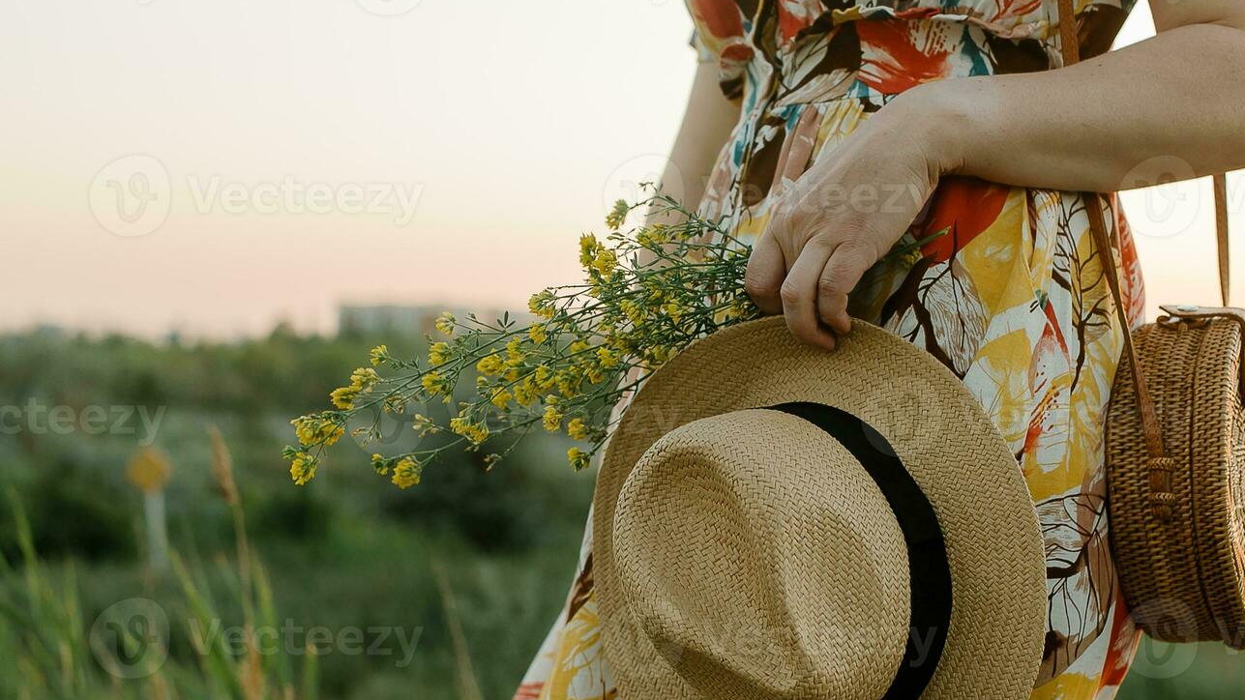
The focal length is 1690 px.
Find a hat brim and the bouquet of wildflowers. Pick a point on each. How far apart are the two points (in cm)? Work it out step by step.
Hat brim: at (977, 565), depth ≈ 97.3 cm
Bouquet of wildflowers: at (552, 349), depth ≈ 109.8 cm
Gap in the image plane ≈ 28.8 cm
Depth gap = 109.8 − 97.3 = 12.5 cm
Total distance = √(gap in the image plane² + depth gap²) = √(28.8² + 12.5²) = 31.4 cm
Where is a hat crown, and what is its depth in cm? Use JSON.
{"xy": [767, 568], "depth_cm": 95.8}
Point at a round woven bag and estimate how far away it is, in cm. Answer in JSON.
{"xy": [1209, 480], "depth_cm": 97.0}
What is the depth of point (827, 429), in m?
0.997
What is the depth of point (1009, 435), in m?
0.988
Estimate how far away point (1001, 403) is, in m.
0.992
